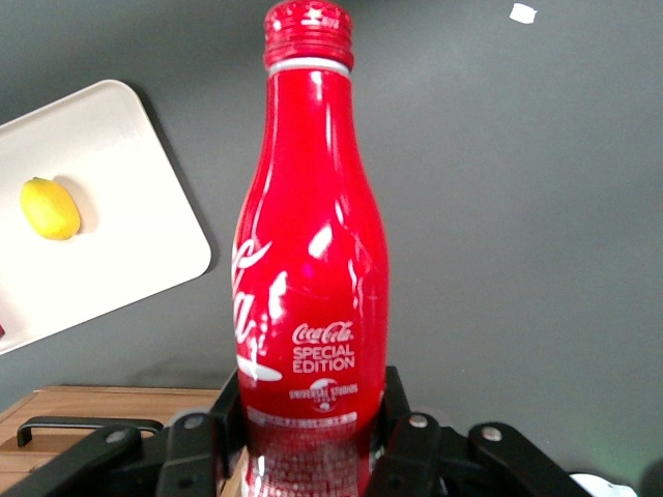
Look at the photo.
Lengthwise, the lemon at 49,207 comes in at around 0.08 metres.
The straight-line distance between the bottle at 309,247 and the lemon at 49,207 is 0.51 metres.
